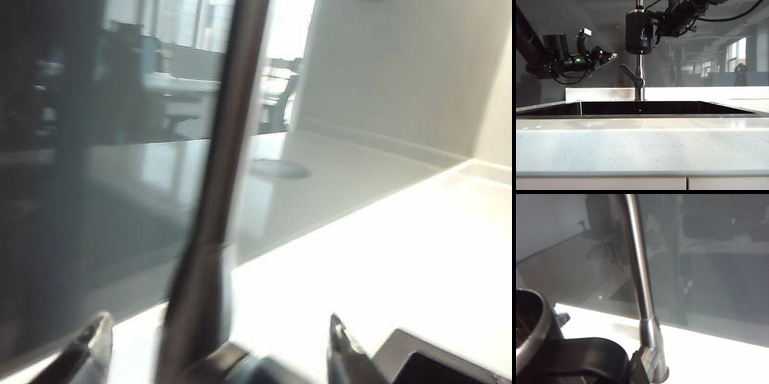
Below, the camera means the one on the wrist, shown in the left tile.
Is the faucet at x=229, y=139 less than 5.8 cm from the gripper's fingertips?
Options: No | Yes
No
